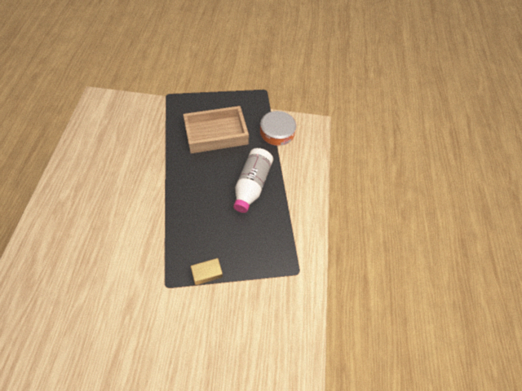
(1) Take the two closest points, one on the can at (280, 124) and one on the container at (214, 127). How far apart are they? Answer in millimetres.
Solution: 35 mm
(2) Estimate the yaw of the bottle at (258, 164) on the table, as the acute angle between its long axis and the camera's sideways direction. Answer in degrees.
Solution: 72 deg
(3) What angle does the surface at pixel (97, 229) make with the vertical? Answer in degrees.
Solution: 90 deg
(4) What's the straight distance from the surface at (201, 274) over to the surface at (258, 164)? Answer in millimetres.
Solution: 255 mm
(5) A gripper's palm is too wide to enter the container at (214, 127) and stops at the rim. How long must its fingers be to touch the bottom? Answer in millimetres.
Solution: 26 mm
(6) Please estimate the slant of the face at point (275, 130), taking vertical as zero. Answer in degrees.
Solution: 89 deg
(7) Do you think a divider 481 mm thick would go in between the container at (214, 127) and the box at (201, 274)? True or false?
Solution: false
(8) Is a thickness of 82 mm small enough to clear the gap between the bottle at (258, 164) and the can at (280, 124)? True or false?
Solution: false
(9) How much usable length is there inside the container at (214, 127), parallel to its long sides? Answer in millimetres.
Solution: 121 mm
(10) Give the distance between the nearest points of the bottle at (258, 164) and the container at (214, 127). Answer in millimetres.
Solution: 46 mm
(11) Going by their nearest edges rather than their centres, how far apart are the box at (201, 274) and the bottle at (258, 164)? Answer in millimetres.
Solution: 113 mm
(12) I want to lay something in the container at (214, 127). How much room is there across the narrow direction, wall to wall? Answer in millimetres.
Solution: 77 mm
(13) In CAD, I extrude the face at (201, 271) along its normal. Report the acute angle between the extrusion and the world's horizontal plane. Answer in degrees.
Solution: 90 deg
